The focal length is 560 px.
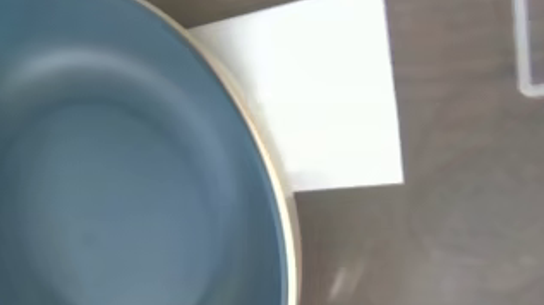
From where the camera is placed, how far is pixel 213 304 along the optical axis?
22.7cm

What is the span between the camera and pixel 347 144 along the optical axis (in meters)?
0.217

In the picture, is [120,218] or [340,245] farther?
[120,218]

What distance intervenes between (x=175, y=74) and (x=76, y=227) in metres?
0.094

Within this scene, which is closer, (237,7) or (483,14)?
(483,14)

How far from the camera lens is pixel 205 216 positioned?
22.9cm

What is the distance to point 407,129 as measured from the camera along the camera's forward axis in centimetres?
20.9

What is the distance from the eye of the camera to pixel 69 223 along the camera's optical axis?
0.254 metres

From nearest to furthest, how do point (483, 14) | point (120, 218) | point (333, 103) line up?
point (483, 14) < point (333, 103) < point (120, 218)

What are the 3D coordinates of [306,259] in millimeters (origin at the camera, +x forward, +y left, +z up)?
(228, -14, -44)

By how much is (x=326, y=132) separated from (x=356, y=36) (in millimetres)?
37

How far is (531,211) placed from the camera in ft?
0.646

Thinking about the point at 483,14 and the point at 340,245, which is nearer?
the point at 483,14

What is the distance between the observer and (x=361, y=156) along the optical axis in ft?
0.707

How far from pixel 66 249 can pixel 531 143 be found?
0.199m

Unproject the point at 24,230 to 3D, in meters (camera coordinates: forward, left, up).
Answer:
(0.258, 0.120, -0.038)

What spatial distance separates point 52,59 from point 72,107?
0.076ft

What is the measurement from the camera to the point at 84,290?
0.832ft

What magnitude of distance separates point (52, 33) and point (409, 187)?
0.150 m

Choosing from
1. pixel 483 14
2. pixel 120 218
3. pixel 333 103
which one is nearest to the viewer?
pixel 483 14

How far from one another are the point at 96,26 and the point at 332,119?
96 mm

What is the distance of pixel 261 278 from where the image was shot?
20.7cm

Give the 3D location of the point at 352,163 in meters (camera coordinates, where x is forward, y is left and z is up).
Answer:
(0.217, -0.030, -0.005)
